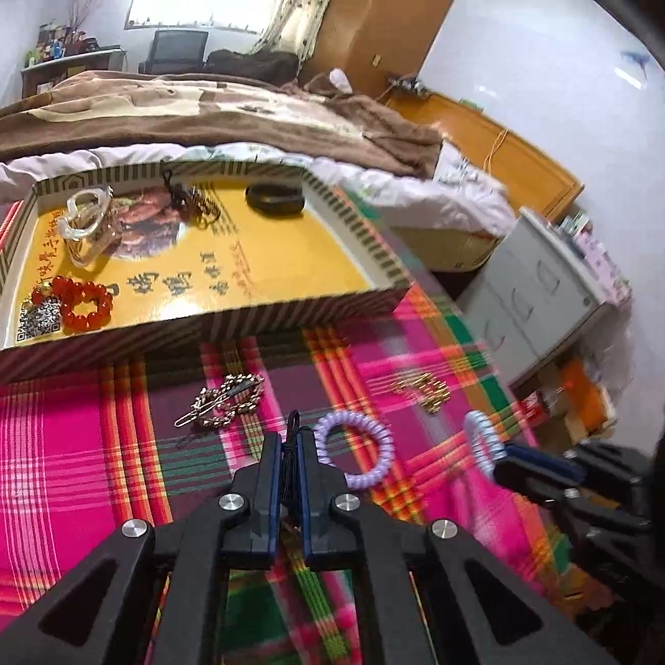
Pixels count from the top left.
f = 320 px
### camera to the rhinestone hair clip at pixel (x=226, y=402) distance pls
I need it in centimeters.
18 cm

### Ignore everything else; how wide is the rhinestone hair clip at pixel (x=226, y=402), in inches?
1 in

